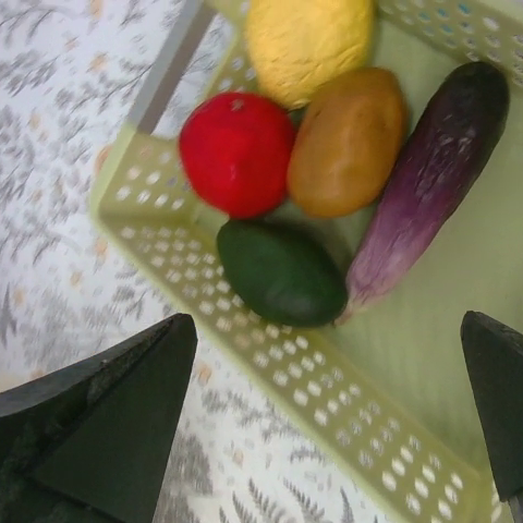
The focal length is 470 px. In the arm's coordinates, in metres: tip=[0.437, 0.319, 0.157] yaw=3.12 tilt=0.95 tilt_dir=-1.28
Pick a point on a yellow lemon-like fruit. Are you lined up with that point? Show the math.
Yellow lemon-like fruit: at (307, 37)
Where the gripper would land if it went straight down: (429, 298)
Error right in the image ~ -0.047 m
Error up in the image ~ 0.138 m
Image right, in the arm's axes = (cos(yaw), sin(yaw)) = (cos(3.12), sin(3.12)) = (-1.000, 0.022)
Image up, in the arm's axes = (-sin(yaw), cos(yaw)) = (-0.022, -1.000)
Move = error right * image right + error up * image up = -0.047 * (-1.000, 0.022) + 0.138 * (-0.022, -1.000) = (0.044, -0.139) m
Target = tip + move = (0.437, 0.319) + (0.044, -0.139) = (0.481, 0.180) m
Distance to move = sqrt(0.044**2 + (-0.139)**2) = 0.146 m
Lined up (within 0.02 m)? 0.146 >= 0.02, so no
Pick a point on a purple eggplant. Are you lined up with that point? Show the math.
Purple eggplant: at (455, 136)
Where the gripper would land if it went straight down: (429, 298)
Error right in the image ~ 0.023 m
Error up in the image ~ 0.085 m
Image right, in the arm's axes = (cos(yaw), sin(yaw)) = (cos(3.12), sin(3.12)) = (-1.000, 0.022)
Image up, in the arm's axes = (-sin(yaw), cos(yaw)) = (-0.022, -1.000)
Move = error right * image right + error up * image up = 0.023 * (-1.000, 0.022) + 0.085 * (-0.022, -1.000) = (-0.025, -0.084) m
Target = tip + move = (0.437, 0.319) + (-0.025, -0.084) = (0.412, 0.235) m
Distance to move = sqrt((-0.025)**2 + (-0.084)**2) = 0.088 m
Lined up (within 0.02 m)? 0.088 >= 0.02, so no
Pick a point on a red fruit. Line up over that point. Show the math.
Red fruit: at (238, 131)
Where the gripper would land if it went straight down: (429, 298)
Error right in the image ~ -0.090 m
Error up in the image ~ 0.094 m
Image right, in the arm's axes = (cos(yaw), sin(yaw)) = (cos(3.12), sin(3.12)) = (-1.000, 0.022)
Image up, in the arm's axes = (-sin(yaw), cos(yaw)) = (-0.022, -1.000)
Move = error right * image right + error up * image up = -0.090 * (-1.000, 0.022) + 0.094 * (-0.022, -1.000) = (0.088, -0.096) m
Target = tip + move = (0.437, 0.319) + (0.088, -0.096) = (0.525, 0.223) m
Distance to move = sqrt(0.088**2 + (-0.096)**2) = 0.130 m
Lined up already (within 0.02 m)? 0.130 >= 0.02, so no
